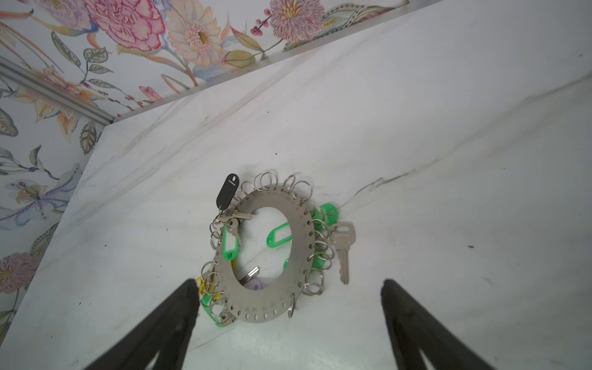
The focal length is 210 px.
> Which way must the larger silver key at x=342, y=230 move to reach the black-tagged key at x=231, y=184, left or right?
left
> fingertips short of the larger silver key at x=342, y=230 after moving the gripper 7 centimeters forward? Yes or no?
yes
